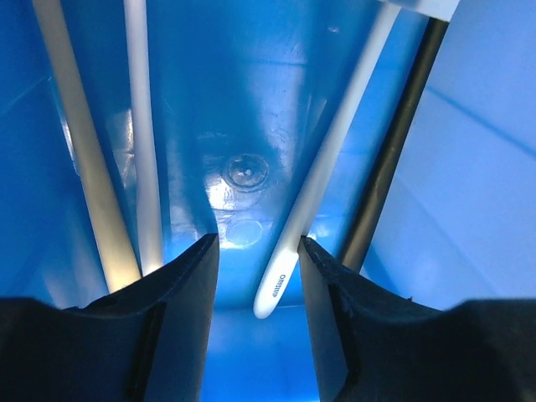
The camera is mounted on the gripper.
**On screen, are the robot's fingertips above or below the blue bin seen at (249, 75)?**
below

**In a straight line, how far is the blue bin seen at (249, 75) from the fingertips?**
7.3 centimetres

